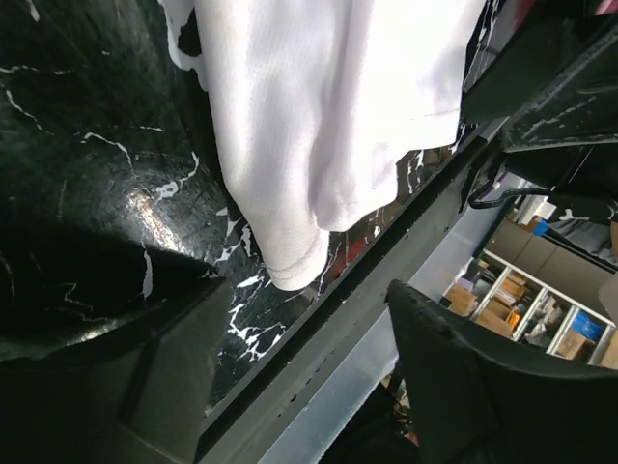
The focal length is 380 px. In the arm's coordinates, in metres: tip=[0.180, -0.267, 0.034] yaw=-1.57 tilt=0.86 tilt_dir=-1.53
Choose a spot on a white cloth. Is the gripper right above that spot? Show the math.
White cloth: at (326, 89)
Where the gripper would land: (293, 275)
Offset right in the image ≈ 0.019 m
Offset up in the image ≈ 0.070 m
Image right, in the arm's axes = (cos(yaw), sin(yaw)) = (cos(-1.57), sin(-1.57)) = (0.001, -1.000)
Image up, in the arm's axes = (-sin(yaw), cos(yaw)) = (1.000, 0.001)
Move = offset right × image right + offset up × image up = 0.019 × (0.001, -1.000) + 0.070 × (1.000, 0.001) = (0.070, -0.019) m
Target = tip + move = (0.180, -0.267) + (0.070, -0.019) = (0.250, -0.286) m
Length of the move = √(0.070² + (-0.019)²) = 0.073 m
Lined up (within 0.02 m)? 0.073 ≥ 0.02, so no
